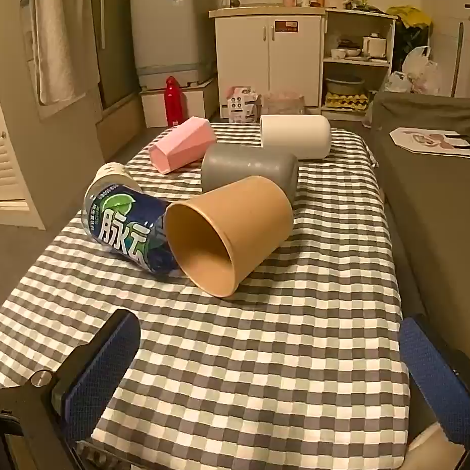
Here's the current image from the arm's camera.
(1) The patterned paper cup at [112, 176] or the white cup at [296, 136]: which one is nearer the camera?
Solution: The patterned paper cup
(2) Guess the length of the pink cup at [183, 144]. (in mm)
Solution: Around 104 millimetres
